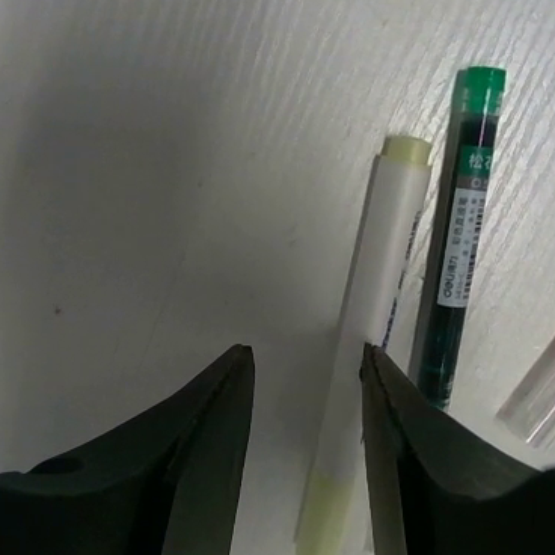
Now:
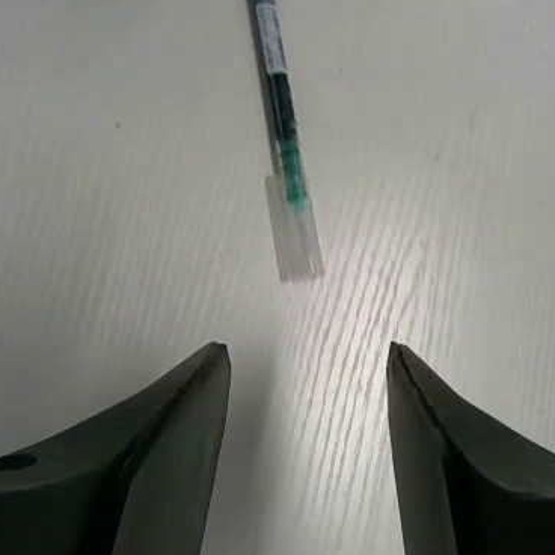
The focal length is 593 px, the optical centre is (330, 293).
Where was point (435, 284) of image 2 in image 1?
out of view
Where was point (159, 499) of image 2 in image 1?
on the gripper
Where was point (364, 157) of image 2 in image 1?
hidden
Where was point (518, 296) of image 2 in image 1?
out of view
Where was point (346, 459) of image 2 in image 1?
out of view
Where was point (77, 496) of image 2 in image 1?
on the gripper
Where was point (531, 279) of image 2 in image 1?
out of view
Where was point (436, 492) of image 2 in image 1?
on the gripper
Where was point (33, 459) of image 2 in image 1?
on the gripper
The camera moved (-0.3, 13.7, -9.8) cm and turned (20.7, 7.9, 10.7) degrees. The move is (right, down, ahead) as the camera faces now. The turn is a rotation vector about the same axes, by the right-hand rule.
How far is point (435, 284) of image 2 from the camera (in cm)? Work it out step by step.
In image 1: out of view, so can't triangulate
Depth by eye ≈ 24.5 cm
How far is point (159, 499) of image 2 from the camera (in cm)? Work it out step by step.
In image 1: it moves with the camera, so can't triangulate
Depth by eye ≈ 9.3 cm
